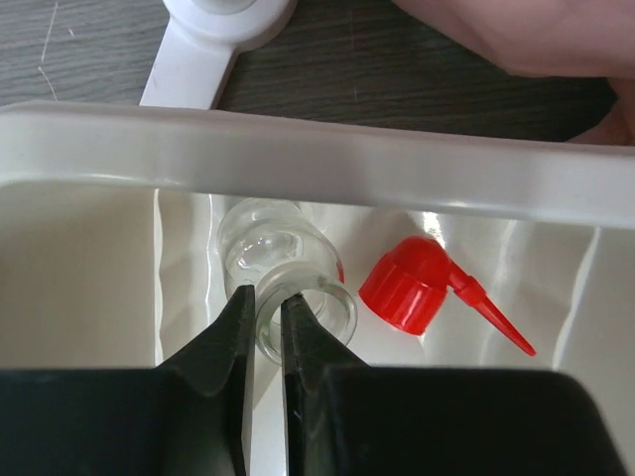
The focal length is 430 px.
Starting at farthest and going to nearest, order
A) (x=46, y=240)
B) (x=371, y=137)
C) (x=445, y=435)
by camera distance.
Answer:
1. (x=46, y=240)
2. (x=371, y=137)
3. (x=445, y=435)

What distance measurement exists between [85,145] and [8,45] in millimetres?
180

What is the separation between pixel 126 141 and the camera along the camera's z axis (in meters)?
0.067

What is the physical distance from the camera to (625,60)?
0.415 ft

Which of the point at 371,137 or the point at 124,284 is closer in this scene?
the point at 371,137

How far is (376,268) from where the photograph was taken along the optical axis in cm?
19.8

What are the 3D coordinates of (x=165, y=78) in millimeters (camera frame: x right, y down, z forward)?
(-65, -68, 178)

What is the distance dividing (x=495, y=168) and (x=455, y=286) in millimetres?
128

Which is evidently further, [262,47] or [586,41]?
[262,47]

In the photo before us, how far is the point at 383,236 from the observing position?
0.722ft

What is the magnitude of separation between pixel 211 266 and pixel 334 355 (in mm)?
148

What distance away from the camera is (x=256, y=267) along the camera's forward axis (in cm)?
15.8

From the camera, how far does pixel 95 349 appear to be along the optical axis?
13.2 cm

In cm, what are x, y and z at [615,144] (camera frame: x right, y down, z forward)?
(11.8, -3.7, 18.2)

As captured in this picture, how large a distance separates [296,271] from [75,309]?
0.071 m

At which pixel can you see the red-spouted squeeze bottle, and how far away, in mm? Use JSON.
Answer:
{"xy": [411, 288], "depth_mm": 184}

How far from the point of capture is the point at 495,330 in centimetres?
23.6

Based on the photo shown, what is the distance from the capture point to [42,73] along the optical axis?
0.636 ft
